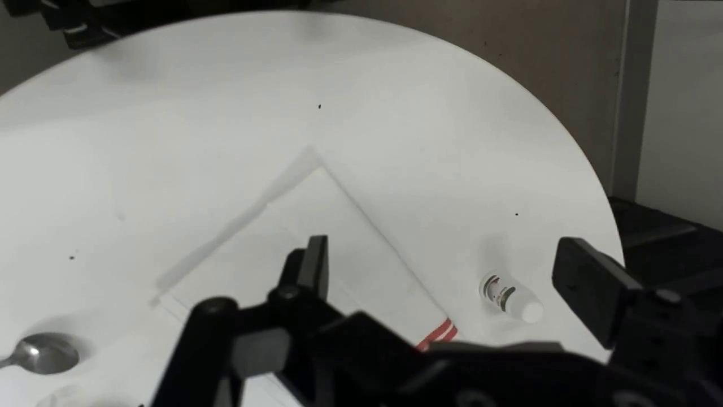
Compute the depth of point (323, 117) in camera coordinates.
Roughly 38.1 centimeters

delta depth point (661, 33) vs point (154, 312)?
Roughly 85.4 centimeters

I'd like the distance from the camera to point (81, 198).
Roughly 35.4 centimeters

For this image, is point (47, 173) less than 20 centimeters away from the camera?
No

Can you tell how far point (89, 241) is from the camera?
Roughly 36.6 centimeters

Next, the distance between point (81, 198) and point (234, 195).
Roughly 12.5 centimeters

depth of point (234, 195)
Roughly 38.8 centimeters

